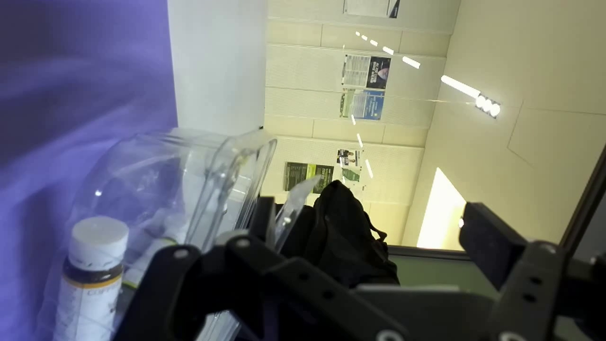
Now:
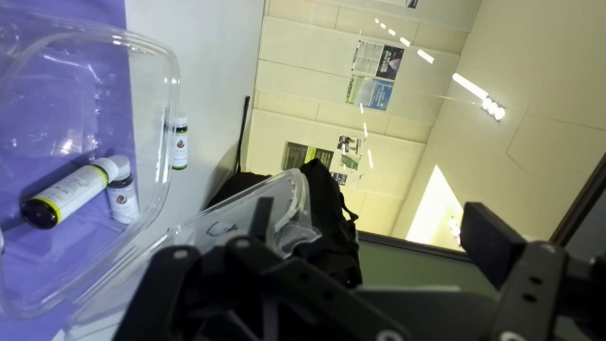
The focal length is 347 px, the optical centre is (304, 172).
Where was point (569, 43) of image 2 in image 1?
[554, 34]
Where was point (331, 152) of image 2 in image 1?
[331, 167]
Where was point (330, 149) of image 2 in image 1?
[329, 164]
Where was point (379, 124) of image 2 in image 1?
[375, 134]
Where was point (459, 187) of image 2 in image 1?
[464, 188]
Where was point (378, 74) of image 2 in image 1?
[369, 85]
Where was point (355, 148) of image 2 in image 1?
[354, 161]
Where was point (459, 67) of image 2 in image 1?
[447, 69]
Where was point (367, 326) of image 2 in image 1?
on the gripper
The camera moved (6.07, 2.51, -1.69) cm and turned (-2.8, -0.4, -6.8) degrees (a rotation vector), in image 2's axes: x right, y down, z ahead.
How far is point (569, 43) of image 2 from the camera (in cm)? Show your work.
Match in image 1: (554, 34)
Lens distortion: small
Without the rotation = (554, 34) rotated by (2.8, 0.4, 6.8) degrees = (578, 45)
Shift in x = 578 - 569 = 9 px, too small to triangulate
Estimated depth ~ 265.8 cm
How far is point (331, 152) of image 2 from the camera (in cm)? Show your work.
Match in image 1: (331, 167)
Lens distortion: small
Without the rotation = (331, 167) rotated by (2.8, 0.4, 6.8) degrees = (335, 153)
Shift in x = 335 - 331 = 4 px, too small to triangulate
Estimated depth ~ 503.6 cm
